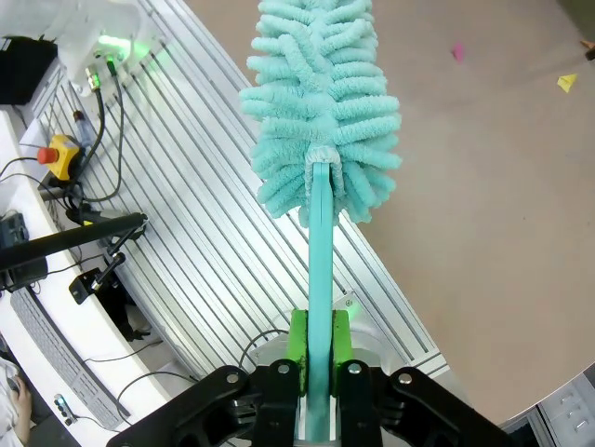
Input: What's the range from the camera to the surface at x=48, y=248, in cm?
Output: 31.3 centimeters
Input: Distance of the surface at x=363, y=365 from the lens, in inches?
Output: 4.1 inches
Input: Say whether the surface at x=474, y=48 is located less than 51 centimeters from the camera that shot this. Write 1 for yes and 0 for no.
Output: 1
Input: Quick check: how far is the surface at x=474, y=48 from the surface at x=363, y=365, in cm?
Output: 37.9 centimeters
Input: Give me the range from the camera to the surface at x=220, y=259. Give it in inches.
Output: 23.4 inches
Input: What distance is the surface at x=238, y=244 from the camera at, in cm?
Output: 58.0 centimeters
